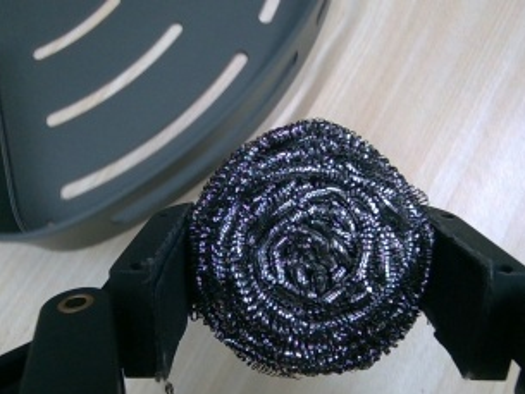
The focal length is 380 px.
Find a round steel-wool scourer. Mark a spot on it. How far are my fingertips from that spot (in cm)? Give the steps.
Where the fingertips would meet: pixel (300, 231), depth ≈ 11.4 cm
Round steel-wool scourer: pixel (312, 231), depth ≈ 8.1 cm
Forward = object depth − fingertip depth = 8.1 − 11.4 = -3.3 cm
Right of the fingertips ≈ 0.0 cm
Down from the fingertips ≈ -0.2 cm
Straight-line distance = √(forward² + right² + down²) = √((-3.3)² + 0.0² + (-0.2)²) = 3.3 cm
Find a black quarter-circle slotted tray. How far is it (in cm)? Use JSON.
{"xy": [16, 159], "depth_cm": 18.9}
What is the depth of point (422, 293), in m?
0.086
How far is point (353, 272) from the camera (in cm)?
8.1
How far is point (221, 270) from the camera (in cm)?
8.4
